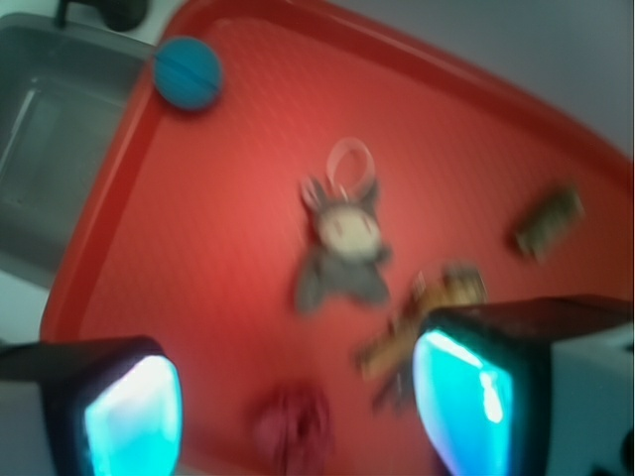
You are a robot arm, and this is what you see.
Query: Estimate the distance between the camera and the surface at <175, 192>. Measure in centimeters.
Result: 21.5
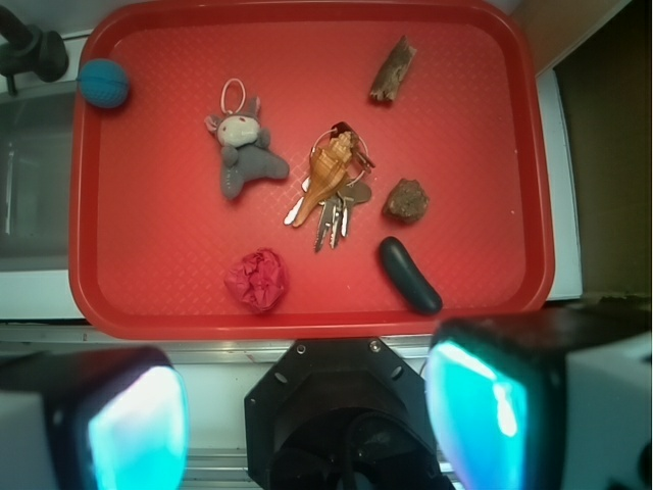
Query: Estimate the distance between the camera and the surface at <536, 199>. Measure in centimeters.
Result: 28.7
